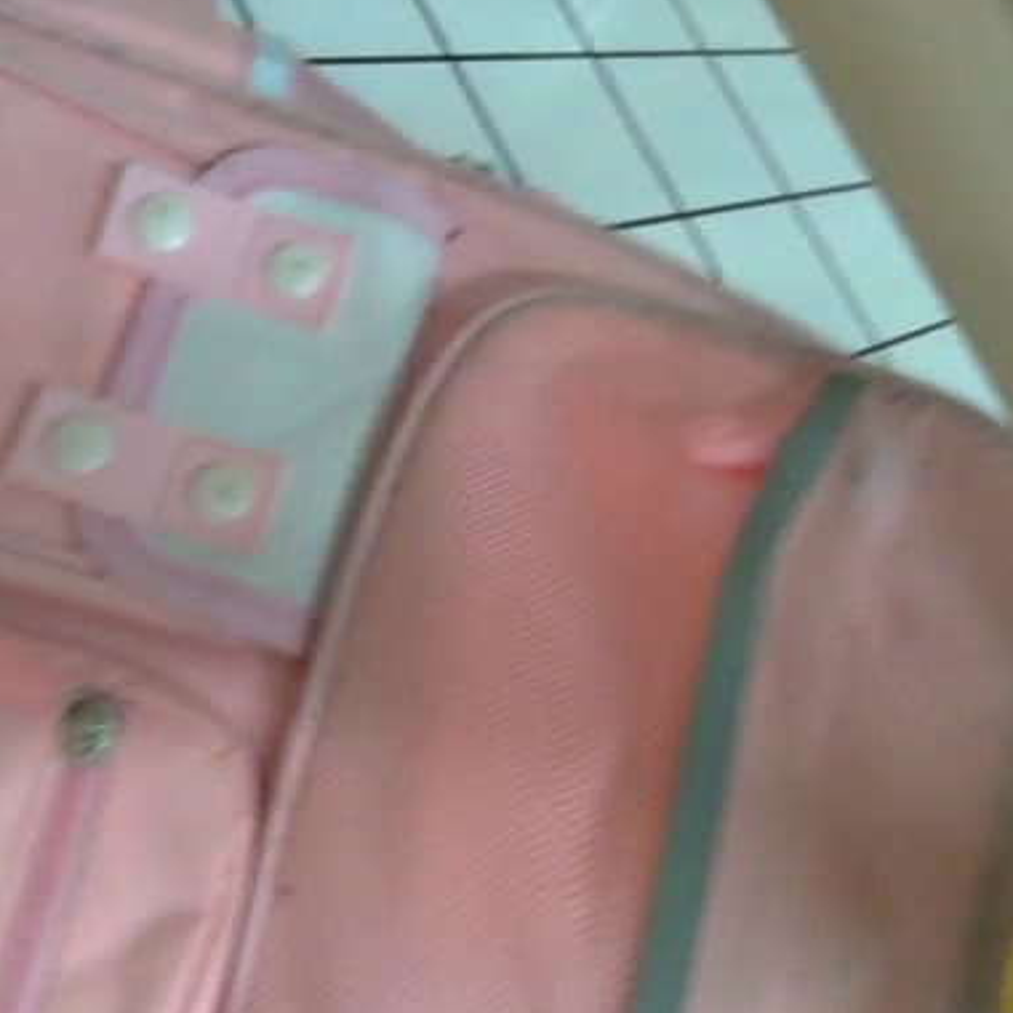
(1) Is the pink buckle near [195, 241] closest to the right or left edge of the photo?
Solution: Left
(2) Would the pink buckle have to move rightward in the picture to reach its centre?
Solution: Yes
